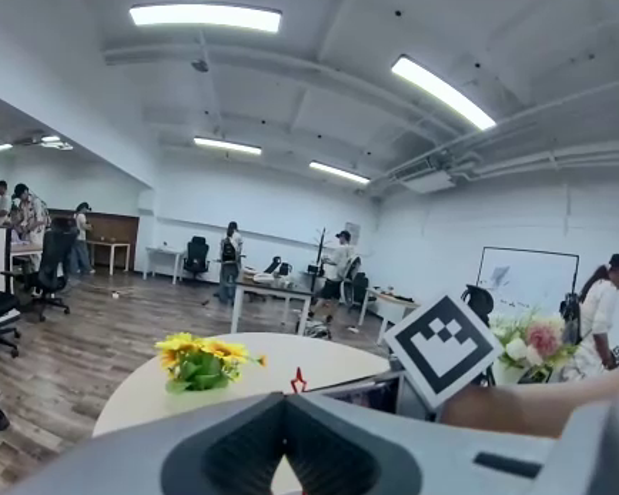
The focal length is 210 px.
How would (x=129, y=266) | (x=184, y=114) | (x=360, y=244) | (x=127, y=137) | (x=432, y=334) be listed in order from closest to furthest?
(x=432, y=334) < (x=127, y=137) < (x=184, y=114) < (x=129, y=266) < (x=360, y=244)

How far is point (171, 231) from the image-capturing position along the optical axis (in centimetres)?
422.3

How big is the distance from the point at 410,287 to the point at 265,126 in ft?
12.872

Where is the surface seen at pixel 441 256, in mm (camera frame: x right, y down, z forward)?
(2219, 84, 3394)

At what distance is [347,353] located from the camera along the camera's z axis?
0.787 m

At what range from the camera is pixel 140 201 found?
12.508 ft

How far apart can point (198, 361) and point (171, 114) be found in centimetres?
442.6

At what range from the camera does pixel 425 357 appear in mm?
137

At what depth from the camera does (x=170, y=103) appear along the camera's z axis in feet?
9.632

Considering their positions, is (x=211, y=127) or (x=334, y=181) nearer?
(x=211, y=127)

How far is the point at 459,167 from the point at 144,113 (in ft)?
16.795

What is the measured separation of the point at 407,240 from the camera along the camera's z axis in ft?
14.191

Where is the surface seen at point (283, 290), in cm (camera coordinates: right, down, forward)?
(-24.6, 40.0, 197.5)

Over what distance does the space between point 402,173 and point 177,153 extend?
459.9 centimetres

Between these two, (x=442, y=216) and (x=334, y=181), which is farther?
(x=334, y=181)

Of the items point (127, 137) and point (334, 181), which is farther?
point (334, 181)

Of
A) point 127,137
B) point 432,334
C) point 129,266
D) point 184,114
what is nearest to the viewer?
point 432,334

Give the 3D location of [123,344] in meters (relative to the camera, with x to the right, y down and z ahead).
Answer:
(-1.716, 0.838, 1.422)

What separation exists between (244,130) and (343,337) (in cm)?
381.6

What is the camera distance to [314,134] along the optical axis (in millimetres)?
3765

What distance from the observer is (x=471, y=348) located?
126 millimetres

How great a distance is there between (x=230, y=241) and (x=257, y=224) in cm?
130.8

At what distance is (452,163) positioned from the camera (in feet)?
9.629
